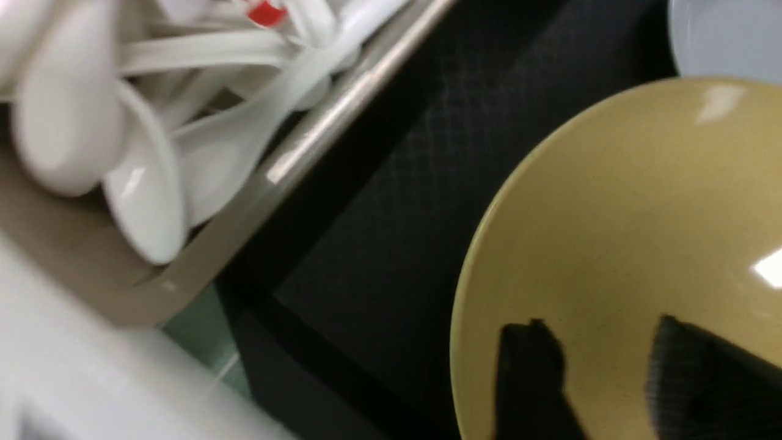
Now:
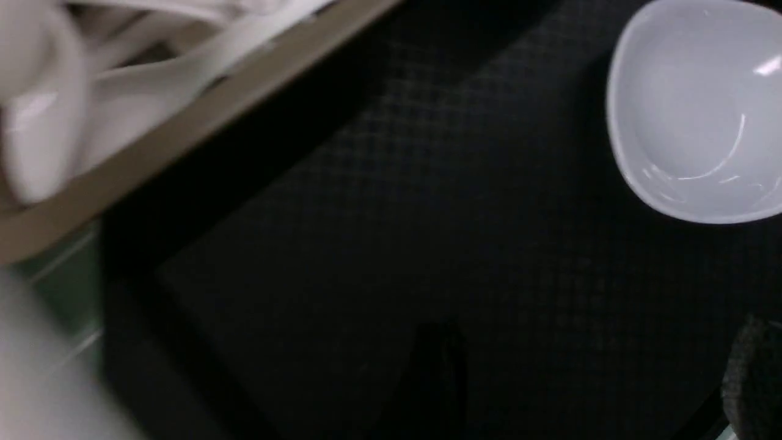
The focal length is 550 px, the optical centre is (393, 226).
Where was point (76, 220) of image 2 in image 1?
[203, 271]
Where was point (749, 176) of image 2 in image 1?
out of view
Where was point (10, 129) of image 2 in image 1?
[116, 196]
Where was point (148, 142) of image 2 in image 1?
[251, 183]
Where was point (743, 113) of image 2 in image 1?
out of view
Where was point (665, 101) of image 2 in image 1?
[729, 29]
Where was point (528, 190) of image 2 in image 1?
hidden
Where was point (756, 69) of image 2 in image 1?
out of view
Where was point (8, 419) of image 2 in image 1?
out of view
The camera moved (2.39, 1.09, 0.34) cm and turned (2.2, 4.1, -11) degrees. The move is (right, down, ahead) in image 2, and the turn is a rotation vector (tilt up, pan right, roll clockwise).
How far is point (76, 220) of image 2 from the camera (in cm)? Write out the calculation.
Match in image 1: (203, 271)
Lens distortion: small
Corrected for the turn = (203, 271) rotated by (-2.2, -4.1, 11) degrees = (150, 252)
Shift in x = 150 - 76 = 74 px
Pixels from centre = 150 - 393 = -243 px
Depth = (focal length · move right - pixels from centre · move ahead) / shift = (550 · 2.39 - (-243) · 0.34) / 74 = (1314.5 - (-82.62)) / 74 = 1397.12 / 74 = 18.9 cm
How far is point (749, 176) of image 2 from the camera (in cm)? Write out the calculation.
Match in image 1: out of view, so can't triangulate
Estimated depth ≈ 31.2 cm
